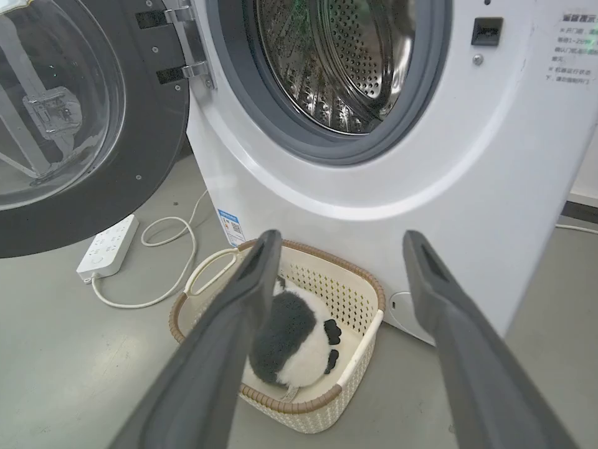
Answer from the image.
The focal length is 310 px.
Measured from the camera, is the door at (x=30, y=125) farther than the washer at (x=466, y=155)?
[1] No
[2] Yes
2
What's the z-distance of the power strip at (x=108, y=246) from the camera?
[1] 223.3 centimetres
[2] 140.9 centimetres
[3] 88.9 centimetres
3
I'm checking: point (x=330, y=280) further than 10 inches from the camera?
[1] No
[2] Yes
2
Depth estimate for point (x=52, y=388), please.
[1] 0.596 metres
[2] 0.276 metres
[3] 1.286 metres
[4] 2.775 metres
1
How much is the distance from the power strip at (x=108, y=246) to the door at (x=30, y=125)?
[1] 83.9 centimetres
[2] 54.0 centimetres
2
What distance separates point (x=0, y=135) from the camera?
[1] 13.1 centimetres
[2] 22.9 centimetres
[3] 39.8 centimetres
3
